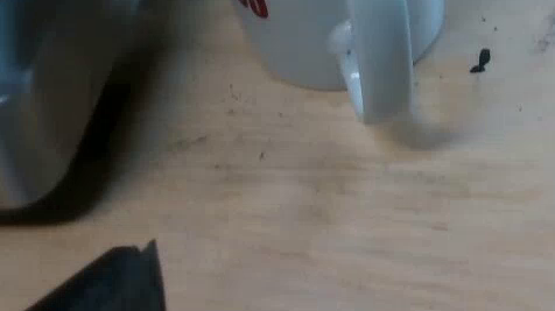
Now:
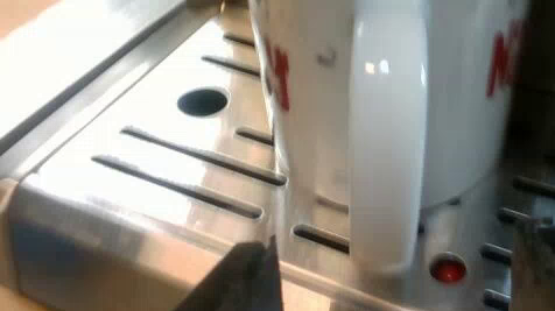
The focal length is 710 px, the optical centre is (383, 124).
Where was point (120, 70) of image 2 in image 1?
out of view
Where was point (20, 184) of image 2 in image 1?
out of view
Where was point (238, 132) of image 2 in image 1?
out of view
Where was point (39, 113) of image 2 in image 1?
out of view
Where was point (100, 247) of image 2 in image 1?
out of view
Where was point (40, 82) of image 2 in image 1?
out of view
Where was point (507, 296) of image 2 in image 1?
out of view
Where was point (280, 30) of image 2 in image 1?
moved
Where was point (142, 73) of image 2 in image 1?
out of view
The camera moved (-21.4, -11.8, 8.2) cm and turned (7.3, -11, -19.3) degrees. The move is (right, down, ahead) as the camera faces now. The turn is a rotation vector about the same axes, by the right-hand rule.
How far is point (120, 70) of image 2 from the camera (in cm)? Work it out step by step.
In image 1: out of view, so can't triangulate
Estimated depth ~ 29.1 cm
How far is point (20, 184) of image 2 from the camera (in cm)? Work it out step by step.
In image 1: out of view, so can't triangulate
Estimated depth ~ 23.8 cm
